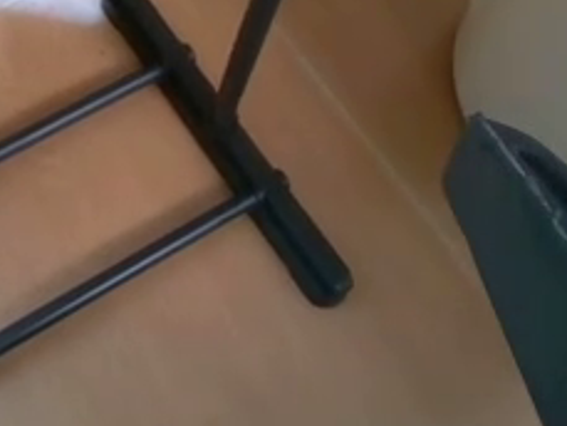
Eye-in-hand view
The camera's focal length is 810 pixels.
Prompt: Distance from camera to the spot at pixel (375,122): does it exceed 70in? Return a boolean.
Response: False

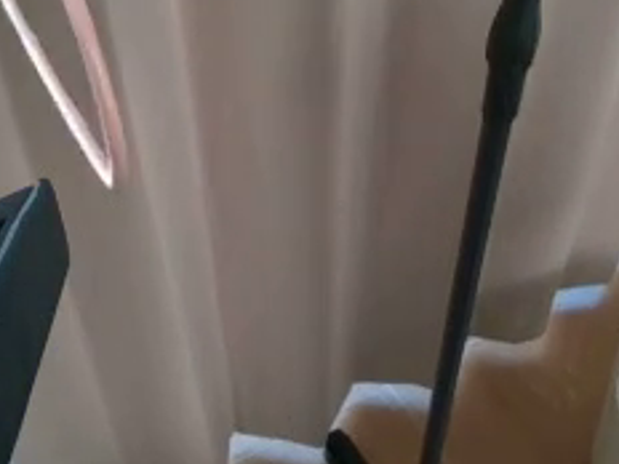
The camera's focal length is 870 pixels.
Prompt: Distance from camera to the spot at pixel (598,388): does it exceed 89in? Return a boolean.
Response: False

